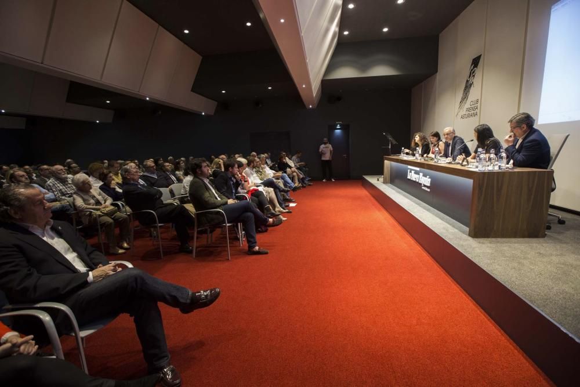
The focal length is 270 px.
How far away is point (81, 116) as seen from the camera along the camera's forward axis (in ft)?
33.3

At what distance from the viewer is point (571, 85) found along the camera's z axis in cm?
359

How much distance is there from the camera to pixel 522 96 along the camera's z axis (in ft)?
14.9

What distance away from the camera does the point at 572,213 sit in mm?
3801

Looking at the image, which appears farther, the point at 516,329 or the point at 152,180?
the point at 152,180

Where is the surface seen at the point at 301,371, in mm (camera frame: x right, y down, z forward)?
(69, 1024, 1562)

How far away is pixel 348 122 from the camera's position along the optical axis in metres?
10.5

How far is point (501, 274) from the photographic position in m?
1.93

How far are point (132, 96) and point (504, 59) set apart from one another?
813 centimetres

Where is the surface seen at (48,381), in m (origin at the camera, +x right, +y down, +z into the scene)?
(-0.90, 0.70, 1.00)

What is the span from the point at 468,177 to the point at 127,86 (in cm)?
670

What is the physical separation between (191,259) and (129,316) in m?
1.07

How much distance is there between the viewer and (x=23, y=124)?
458 inches

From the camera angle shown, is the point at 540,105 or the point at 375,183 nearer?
the point at 540,105

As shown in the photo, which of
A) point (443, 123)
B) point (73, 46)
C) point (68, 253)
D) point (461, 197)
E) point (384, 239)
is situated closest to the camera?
point (68, 253)

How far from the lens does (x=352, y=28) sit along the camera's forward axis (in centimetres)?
701

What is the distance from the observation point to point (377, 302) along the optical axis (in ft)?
7.28

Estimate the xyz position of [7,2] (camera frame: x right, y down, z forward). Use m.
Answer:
(-3.72, -2.52, 3.56)

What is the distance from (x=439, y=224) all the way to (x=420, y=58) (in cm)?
642

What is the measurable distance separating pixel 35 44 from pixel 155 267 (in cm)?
389

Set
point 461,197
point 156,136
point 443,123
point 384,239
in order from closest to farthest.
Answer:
point 461,197 → point 384,239 → point 443,123 → point 156,136

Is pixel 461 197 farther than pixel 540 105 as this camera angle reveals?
No

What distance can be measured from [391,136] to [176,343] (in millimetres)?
10247
